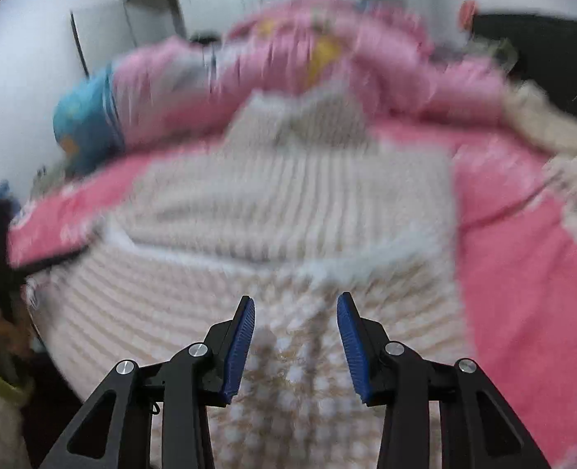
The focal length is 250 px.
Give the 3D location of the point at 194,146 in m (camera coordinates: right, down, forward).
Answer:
(-0.214, -0.201, 0.529)

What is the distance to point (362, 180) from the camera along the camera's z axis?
241 mm

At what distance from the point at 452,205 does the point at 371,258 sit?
10.9cm

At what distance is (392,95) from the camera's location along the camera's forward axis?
39.5 cm

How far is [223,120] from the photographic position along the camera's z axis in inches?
20.27

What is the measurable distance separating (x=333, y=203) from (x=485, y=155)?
0.29 metres

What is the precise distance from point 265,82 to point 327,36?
0.534ft

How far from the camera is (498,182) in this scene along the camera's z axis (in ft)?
0.81

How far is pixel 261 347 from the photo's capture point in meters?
0.16

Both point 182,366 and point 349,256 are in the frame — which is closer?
point 182,366

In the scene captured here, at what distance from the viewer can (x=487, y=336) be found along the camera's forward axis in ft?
0.43

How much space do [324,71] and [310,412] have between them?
502mm

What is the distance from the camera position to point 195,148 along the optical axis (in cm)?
51.7

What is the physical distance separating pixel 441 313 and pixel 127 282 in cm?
27.2

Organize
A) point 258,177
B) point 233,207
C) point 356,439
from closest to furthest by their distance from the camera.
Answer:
point 356,439 < point 233,207 < point 258,177

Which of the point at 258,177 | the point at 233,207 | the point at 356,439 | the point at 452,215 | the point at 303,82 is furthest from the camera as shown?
the point at 303,82

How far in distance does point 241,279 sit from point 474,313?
183 millimetres

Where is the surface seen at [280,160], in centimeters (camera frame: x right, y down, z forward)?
(-1.0, -8.7, 29.0)

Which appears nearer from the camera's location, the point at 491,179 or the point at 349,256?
the point at 349,256

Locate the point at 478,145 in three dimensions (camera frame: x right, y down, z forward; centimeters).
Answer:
(31.1, -14.9, 31.4)

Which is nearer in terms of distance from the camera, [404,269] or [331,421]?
[331,421]

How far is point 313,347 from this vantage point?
0.15 m

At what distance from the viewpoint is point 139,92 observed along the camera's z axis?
48.5 centimetres
